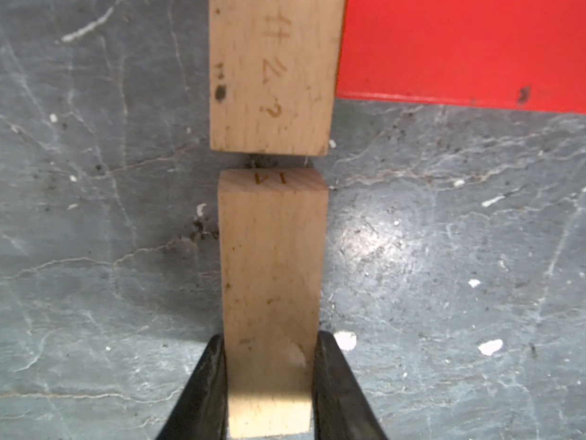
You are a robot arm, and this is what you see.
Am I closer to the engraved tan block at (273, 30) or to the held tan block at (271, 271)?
The held tan block

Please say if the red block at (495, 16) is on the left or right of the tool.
Right

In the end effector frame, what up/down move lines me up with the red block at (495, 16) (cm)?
Up: 8.7 centimeters

